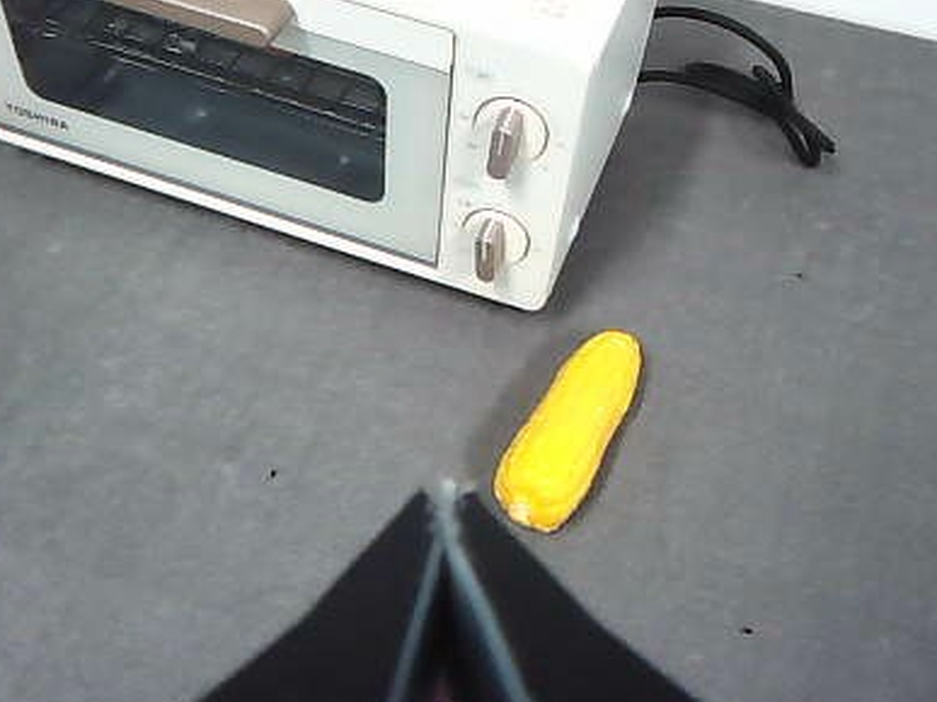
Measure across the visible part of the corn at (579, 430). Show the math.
Actual span ≈ 4.0 cm
Endpoints: (535, 409), (606, 444)
Span in pixels = sqrt((606 - 535)^2 + (444 - 409)^2) = 79 px
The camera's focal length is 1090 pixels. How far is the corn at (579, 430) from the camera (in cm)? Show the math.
Depth = focal length * actual span / span in pixels = 1090 * 4.0 / 79 = 55.2 cm
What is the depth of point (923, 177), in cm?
75.5
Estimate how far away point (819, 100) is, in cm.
80.2
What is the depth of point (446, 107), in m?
0.526
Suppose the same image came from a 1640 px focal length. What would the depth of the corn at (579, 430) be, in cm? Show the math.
Depth = focal length * actual span / span in pixels = 1640 * 4.0 / 79 = 83.0 cm
